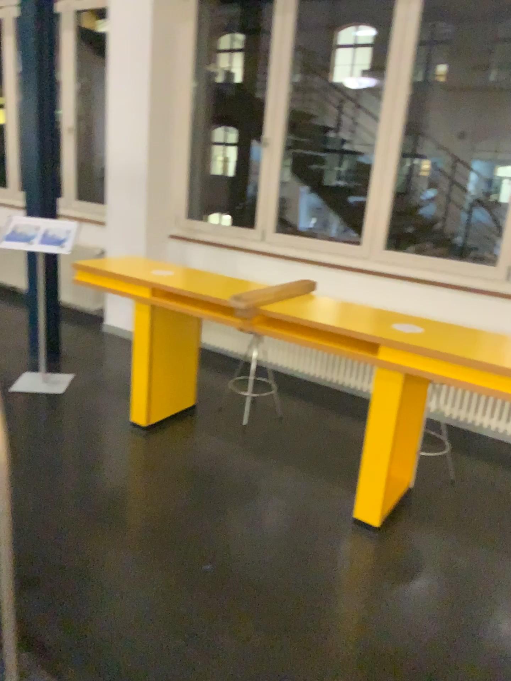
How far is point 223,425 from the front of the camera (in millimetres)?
3348

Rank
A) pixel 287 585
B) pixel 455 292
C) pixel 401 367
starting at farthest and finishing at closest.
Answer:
pixel 455 292
pixel 401 367
pixel 287 585

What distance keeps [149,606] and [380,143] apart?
120 inches

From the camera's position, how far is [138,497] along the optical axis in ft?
8.38

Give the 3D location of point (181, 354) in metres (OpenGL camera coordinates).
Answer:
(-0.44, -0.12, -3.31)

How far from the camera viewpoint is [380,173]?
3.70m

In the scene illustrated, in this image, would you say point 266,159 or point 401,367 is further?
point 266,159

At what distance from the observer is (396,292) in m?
3.75

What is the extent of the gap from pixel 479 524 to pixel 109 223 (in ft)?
11.7

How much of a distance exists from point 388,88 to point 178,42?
1.77 metres

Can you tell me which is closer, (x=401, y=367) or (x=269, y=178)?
(x=401, y=367)

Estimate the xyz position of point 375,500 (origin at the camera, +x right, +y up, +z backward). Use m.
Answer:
(0.53, -0.74, -2.45)

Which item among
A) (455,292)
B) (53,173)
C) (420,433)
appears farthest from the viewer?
(53,173)

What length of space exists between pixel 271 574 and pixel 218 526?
1.15 ft

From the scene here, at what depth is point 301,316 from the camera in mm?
2576

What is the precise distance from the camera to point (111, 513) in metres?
2.42

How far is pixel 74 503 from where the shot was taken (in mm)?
2475

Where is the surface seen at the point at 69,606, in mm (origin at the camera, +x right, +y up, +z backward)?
(-635, -938, -1908)

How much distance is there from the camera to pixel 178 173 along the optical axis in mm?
4582

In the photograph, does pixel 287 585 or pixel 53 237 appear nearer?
pixel 287 585

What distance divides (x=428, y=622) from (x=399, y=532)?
1.72 feet

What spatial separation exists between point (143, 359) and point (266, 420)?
886 mm

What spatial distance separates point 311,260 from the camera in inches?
161
